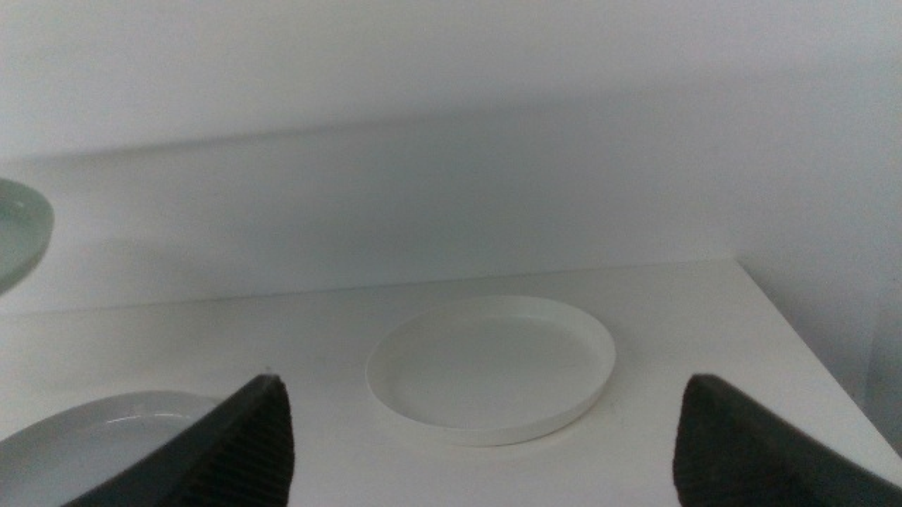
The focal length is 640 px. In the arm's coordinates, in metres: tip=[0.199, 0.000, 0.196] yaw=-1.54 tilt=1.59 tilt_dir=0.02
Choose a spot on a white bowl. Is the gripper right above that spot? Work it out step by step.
White bowl: pixel (492, 369)
Where the gripper would land: below the picture
Offset right in the picture ≈ 0.005 m
Offset up in the picture ≈ 0.323 m
Picture right, in the arm's axes = (cos(yaw), sin(yaw)) = (cos(-1.54), sin(-1.54)) = (0.031, -1.000)
Picture up, in the arm's axes = (-sin(yaw), cos(yaw)) = (1.000, 0.031)
Move = offset right · picture right + offset up · picture up = 0.005 · (0.031, -1.000) + 0.323 · (1.000, 0.031) = (0.323, 0.005) m
Goal = tip + move = (0.199, 0.000) + (0.323, 0.005) = (0.522, 0.005) m
Distance to move = √(0.323² + 0.005²) = 0.323 m
Lined up (within 0.02 m)? 0.323 ≥ 0.02, so no
